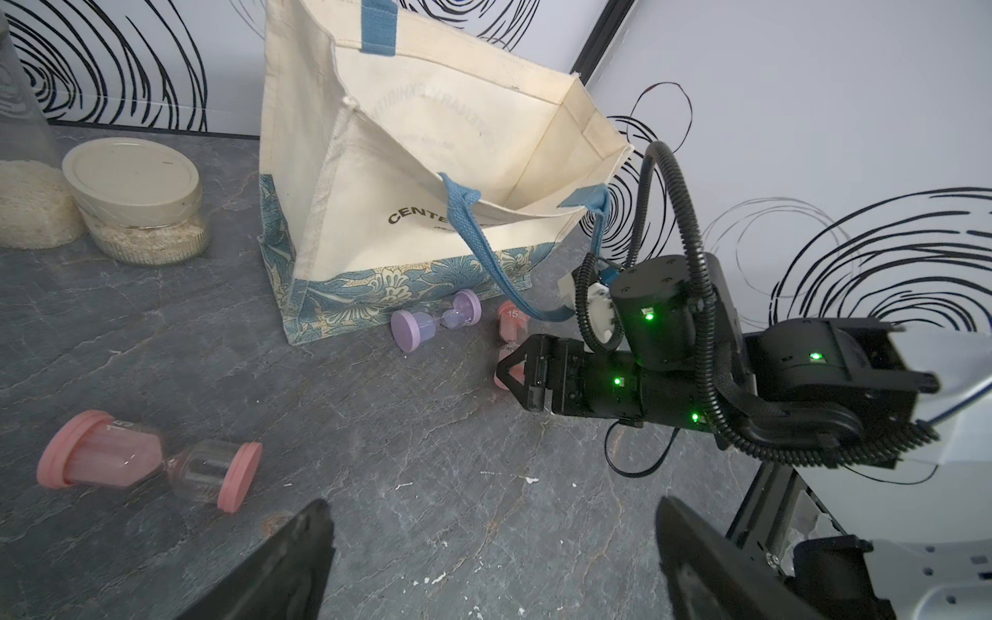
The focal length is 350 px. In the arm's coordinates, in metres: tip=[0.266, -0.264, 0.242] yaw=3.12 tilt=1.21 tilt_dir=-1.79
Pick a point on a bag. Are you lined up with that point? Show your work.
Bag: pixel (408, 161)
Spot straight below the gripper: (349, 581)
Error right in the image ~ -0.043 m, ignoring height (the point only appears right of the landing spot because of the viewpoint)
Error up in the image ~ 0.202 m
Image right, in the arm's axes = (cos(yaw), sin(yaw)) = (cos(3.12), sin(3.12)) = (-1.000, 0.022)
Image up, in the arm's axes = (-sin(yaw), cos(yaw)) = (-0.022, -1.000)
Move = error right * image right + error up * image up = -0.043 * (-1.000, 0.022) + 0.202 * (-0.022, -1.000) = (0.039, -0.203) m
New position = tip + move = (0.266, -0.264) + (0.039, -0.203) = (0.305, -0.467) m
Distance to move = sqrt(0.039**2 + (-0.203)**2) = 0.207 m
Lined up (within 0.02 m)? 0.207 >= 0.02, so no
